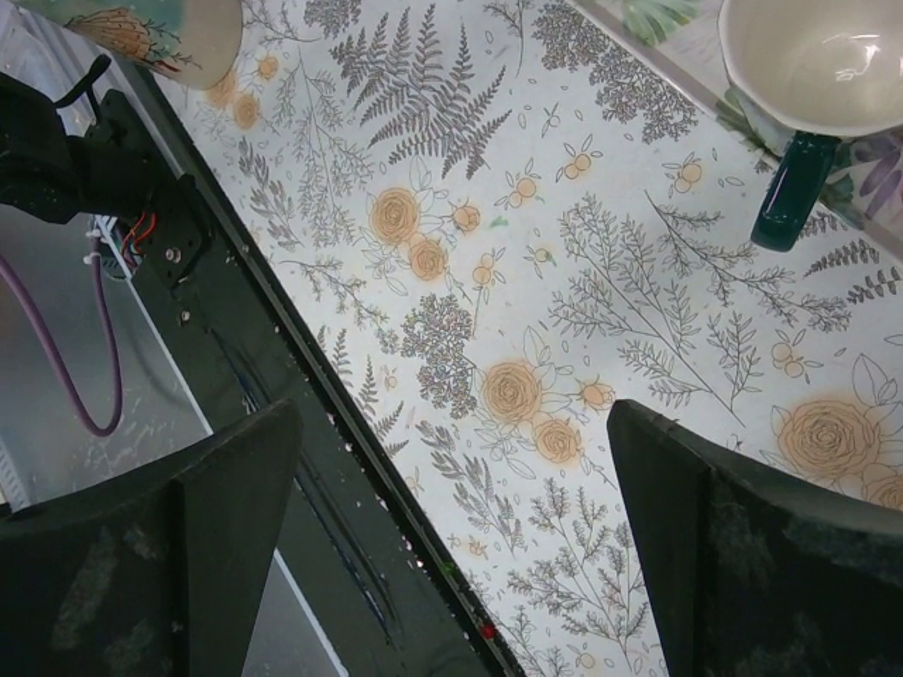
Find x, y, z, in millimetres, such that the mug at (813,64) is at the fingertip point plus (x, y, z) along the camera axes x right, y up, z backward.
(172, 154, -112)

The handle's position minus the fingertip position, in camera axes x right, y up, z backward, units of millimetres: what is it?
(117, 72, -38)

